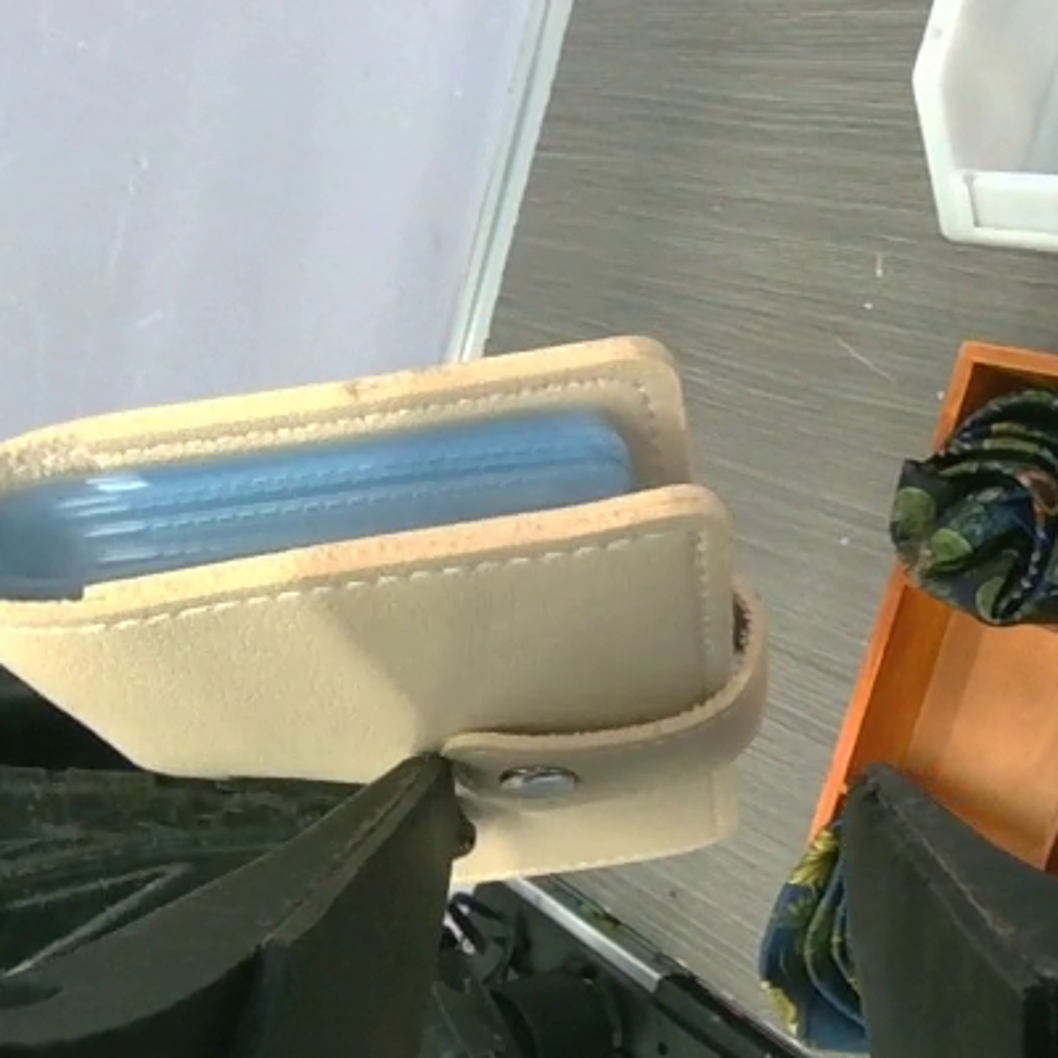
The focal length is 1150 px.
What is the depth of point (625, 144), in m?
0.588
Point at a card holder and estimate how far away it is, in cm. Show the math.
Pixel: (525, 641)
Edges: (35, 687), (736, 583)
Apparent span = √((736 - 35)² + (687 - 583)²) = 709 px
True span ≈ 7.1 cm
Distance from the camera = focal length × true span / apparent span = 1150 × 7.1 / 709 = 11.5 cm
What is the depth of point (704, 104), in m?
0.553
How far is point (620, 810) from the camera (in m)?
0.164
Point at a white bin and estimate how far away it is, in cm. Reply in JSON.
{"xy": [1024, 59], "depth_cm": 42.4}
